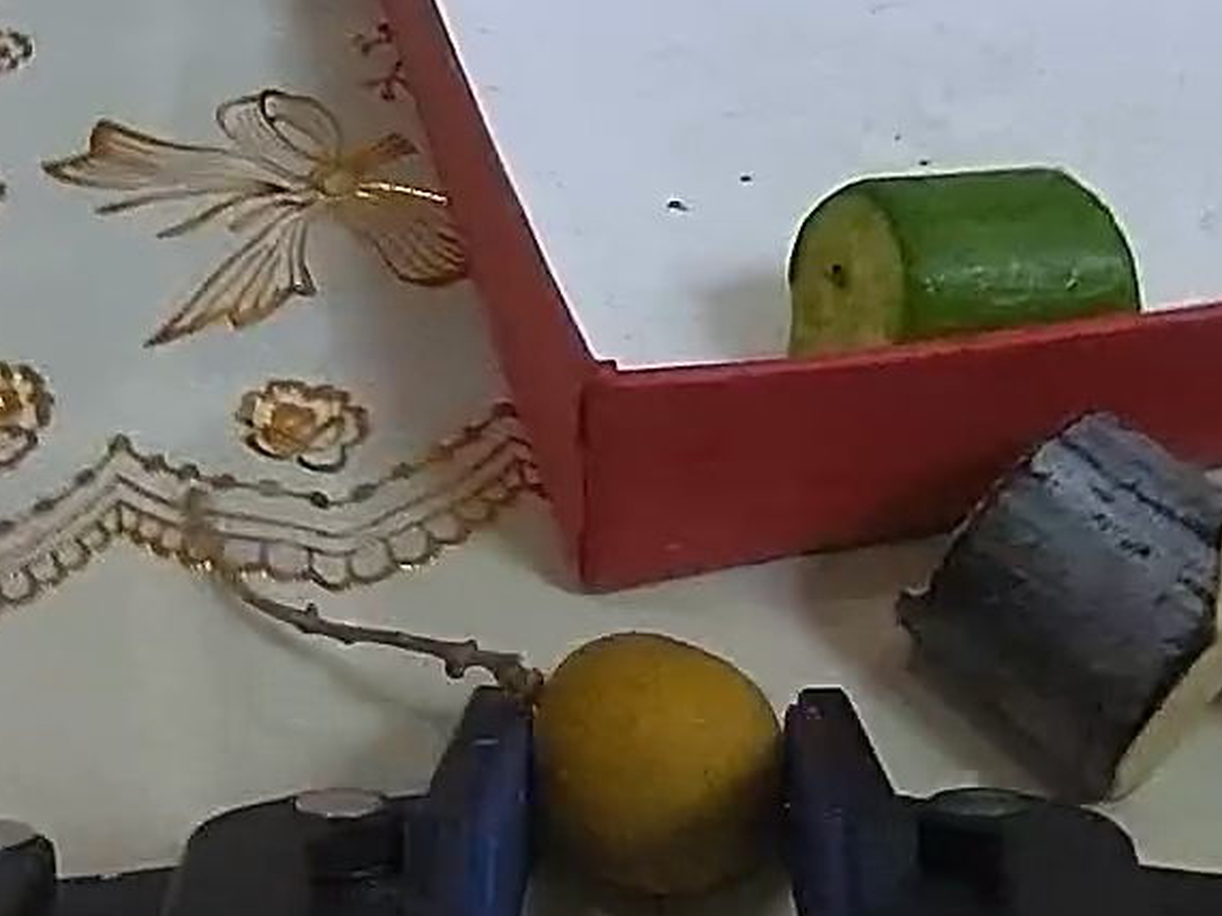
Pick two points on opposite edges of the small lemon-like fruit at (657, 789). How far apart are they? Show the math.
Physical span ≈ 2.4 cm
Endpoints: (657, 634), (657, 897)
Span in pixels = 897 − 634 = 263 px
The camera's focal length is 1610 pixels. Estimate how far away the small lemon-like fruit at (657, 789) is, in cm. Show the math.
Distance = focal length × physical span ÷ span in pixels = 1610 × 2.4 ÷ 263 = 14.7 cm
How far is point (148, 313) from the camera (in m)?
0.227
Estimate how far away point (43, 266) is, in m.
0.234
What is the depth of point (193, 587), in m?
0.188
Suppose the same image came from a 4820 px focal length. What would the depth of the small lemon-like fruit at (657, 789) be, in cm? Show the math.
Distance = focal length × physical span ÷ span in pixels = 4820 × 2.4 ÷ 263 = 44.0 cm
